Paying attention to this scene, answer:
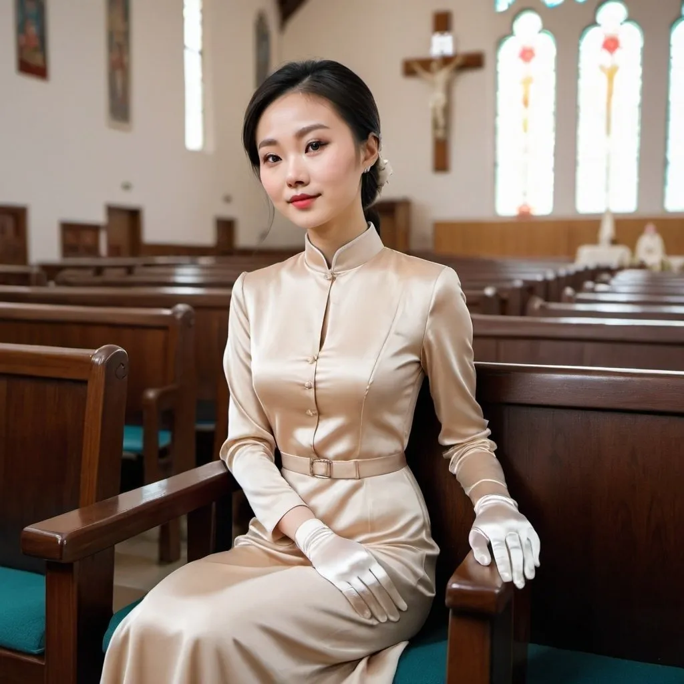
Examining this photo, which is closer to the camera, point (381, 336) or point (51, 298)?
point (381, 336)

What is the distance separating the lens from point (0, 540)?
1674 mm

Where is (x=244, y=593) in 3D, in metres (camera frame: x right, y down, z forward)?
(-0.14, 0.35, 1.16)

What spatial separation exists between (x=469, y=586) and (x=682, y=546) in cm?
52

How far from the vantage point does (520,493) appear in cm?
146

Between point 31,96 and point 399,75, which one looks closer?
point 31,96

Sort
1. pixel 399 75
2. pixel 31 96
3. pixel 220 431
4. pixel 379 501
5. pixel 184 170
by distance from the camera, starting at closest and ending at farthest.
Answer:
pixel 379 501
pixel 220 431
pixel 31 96
pixel 184 170
pixel 399 75

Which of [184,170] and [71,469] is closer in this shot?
[71,469]

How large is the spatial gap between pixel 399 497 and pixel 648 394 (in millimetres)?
442

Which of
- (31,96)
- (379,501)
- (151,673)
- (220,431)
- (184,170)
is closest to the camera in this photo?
(151,673)

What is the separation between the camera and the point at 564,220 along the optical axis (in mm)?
15273

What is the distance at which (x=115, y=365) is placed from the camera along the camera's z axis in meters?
1.51

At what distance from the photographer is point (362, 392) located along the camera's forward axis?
4.41 ft

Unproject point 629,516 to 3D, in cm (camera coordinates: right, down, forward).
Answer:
(48, 29, 137)

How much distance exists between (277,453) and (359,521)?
253 millimetres

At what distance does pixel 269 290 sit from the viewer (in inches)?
58.3

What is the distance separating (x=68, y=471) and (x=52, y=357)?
22 centimetres

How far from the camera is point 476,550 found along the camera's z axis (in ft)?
3.71

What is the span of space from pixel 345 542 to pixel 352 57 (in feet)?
53.6

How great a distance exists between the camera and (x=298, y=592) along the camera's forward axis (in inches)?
46.6

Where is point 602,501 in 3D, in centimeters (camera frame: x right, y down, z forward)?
(44, 27, 139)

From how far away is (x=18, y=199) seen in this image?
33.6 ft

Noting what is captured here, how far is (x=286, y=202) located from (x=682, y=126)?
15.1 meters
